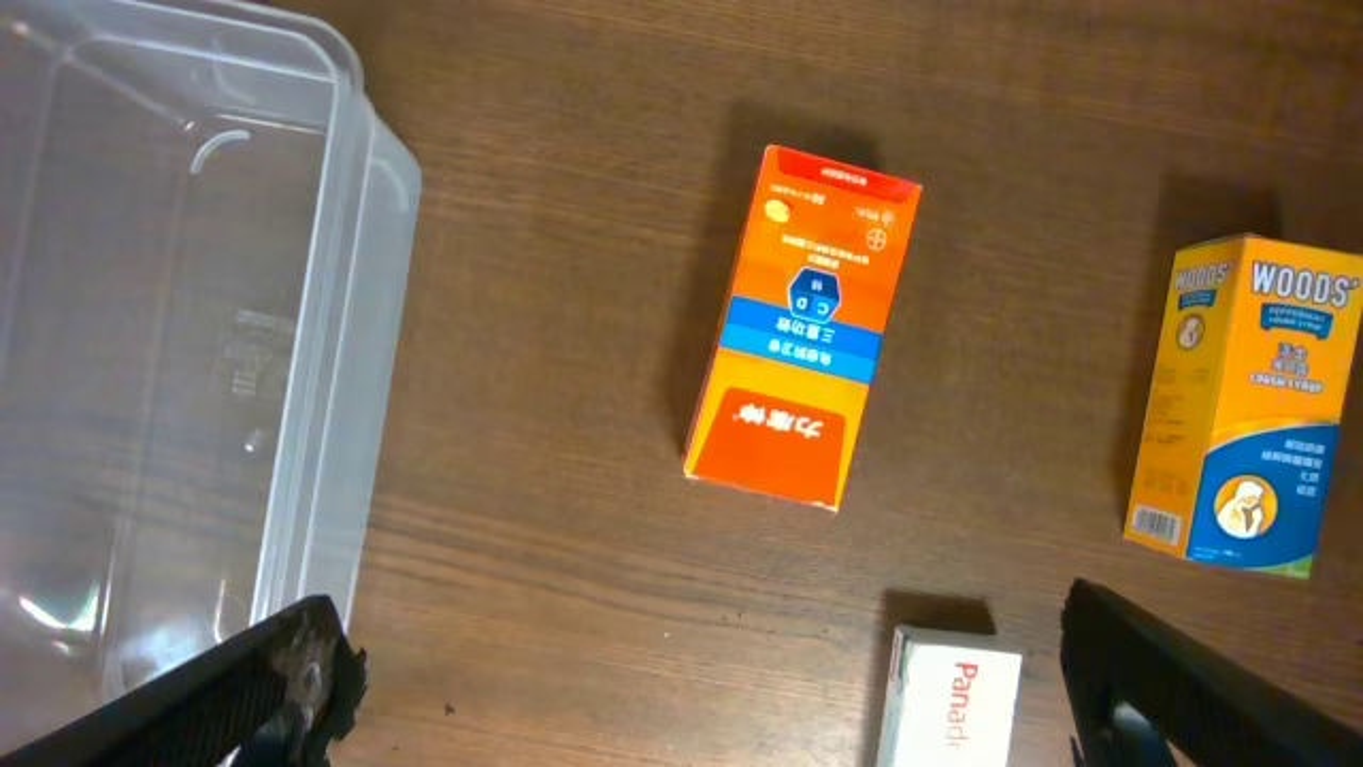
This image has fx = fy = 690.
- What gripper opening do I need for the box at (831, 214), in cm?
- 6.6 centimeters
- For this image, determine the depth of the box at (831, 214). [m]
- 0.292 meters
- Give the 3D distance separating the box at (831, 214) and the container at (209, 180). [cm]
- 28.9 centimeters
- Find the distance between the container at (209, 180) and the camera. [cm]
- 32.4 centimeters
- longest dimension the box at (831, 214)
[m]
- 0.142 meters
